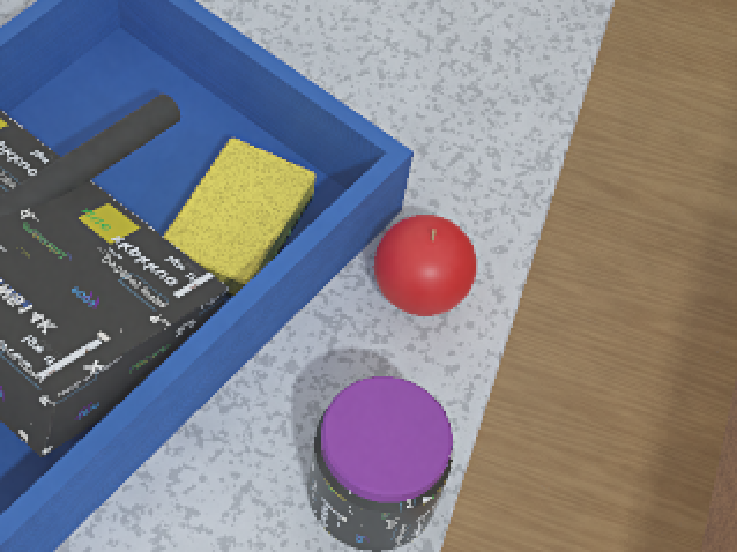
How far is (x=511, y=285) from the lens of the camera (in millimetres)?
945

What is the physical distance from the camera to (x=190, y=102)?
1.003 meters

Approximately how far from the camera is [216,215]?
0.911 m

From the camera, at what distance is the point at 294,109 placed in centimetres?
94.6

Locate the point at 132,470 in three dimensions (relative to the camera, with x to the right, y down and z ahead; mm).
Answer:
(-156, 129, 829)

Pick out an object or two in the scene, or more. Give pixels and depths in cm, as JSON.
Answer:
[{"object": "sponge", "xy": [241, 213], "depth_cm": 91.4}, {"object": "box", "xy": [21, 278], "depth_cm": 78.9}]

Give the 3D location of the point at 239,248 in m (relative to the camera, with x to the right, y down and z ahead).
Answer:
(-0.092, -0.020, 0.898)

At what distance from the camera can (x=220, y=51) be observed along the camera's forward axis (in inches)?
37.83

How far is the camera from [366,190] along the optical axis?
0.884 meters

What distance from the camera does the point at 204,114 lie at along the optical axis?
3.274ft

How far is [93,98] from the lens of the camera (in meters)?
0.996
